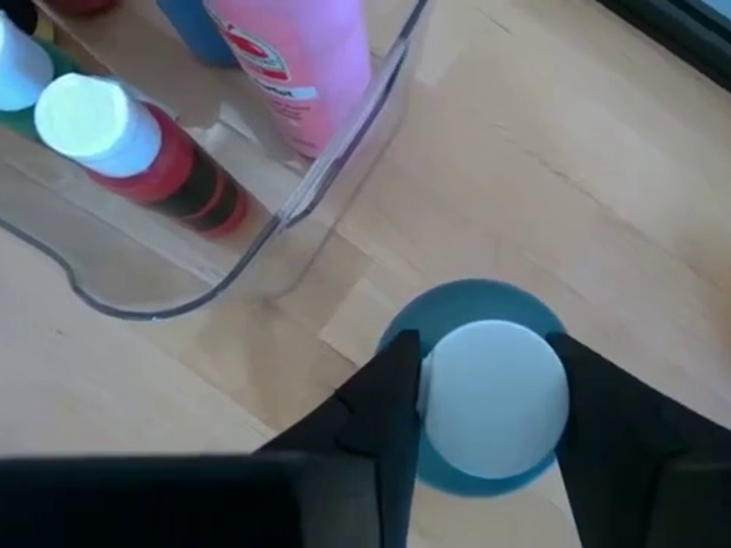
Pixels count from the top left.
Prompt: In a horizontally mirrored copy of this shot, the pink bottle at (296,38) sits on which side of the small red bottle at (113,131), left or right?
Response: left

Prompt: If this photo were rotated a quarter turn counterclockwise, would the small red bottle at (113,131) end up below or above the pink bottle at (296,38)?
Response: below

